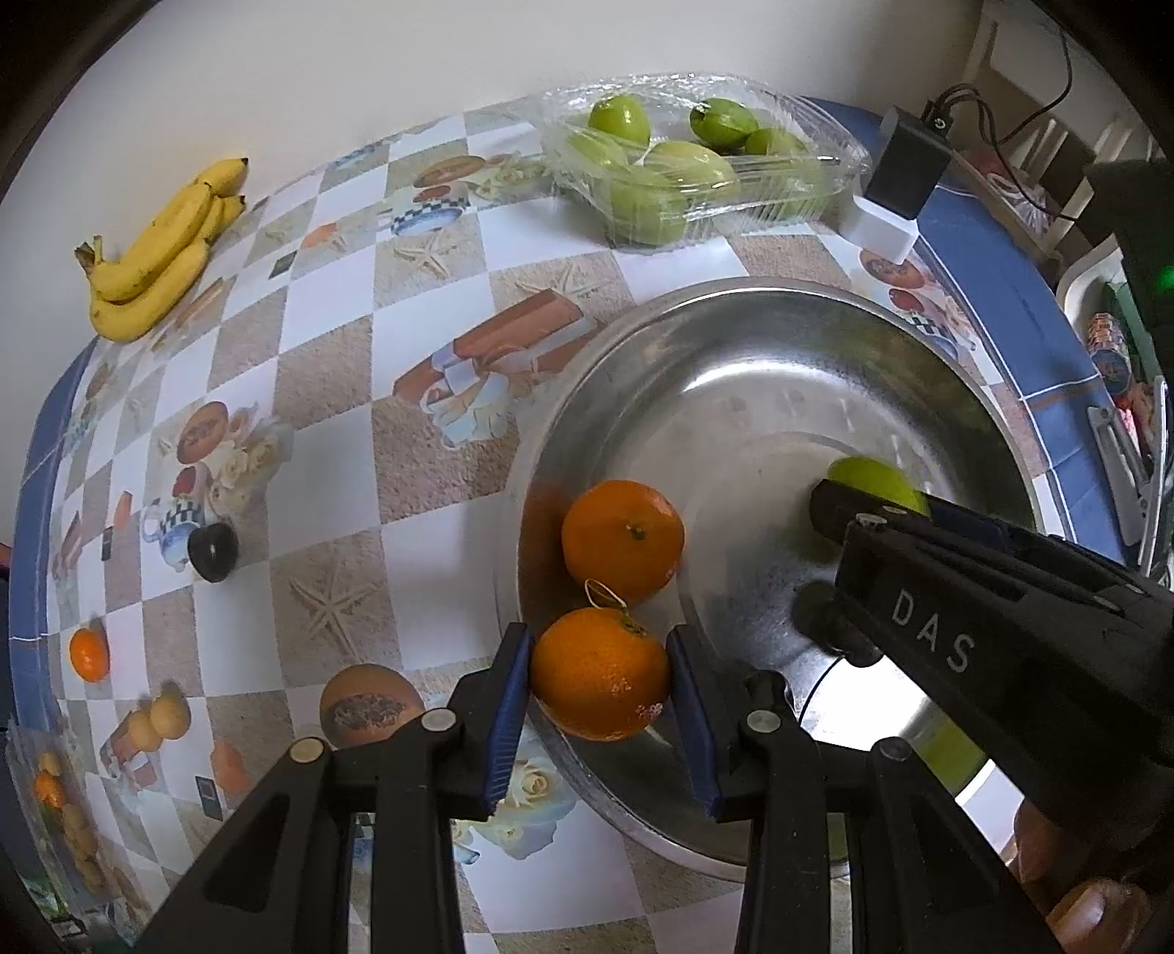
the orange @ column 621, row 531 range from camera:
13cm.
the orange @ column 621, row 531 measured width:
4cm.
